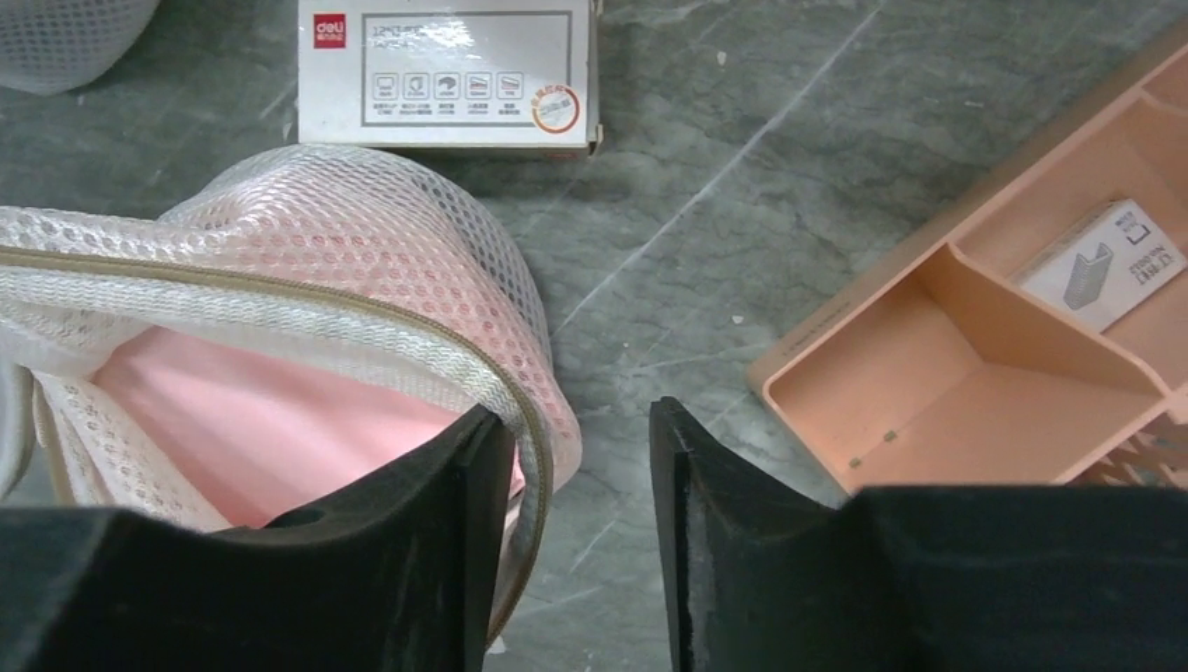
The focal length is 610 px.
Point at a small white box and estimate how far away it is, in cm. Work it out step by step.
Position in the image: (1111, 259)
Endpoints: (1069, 231), (1131, 308)
Apparent size = √((1131 - 1069)² + (308 - 231)²) = 99 px
True size ≈ 3.3 cm
Depth = focal length × true size / apparent size = 610 × 3.3 / 99 = 20.3 cm
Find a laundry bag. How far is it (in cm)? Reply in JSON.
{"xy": [258, 336], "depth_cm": 14.3}
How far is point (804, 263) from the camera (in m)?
0.254
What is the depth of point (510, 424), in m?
0.139
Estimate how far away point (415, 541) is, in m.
0.076
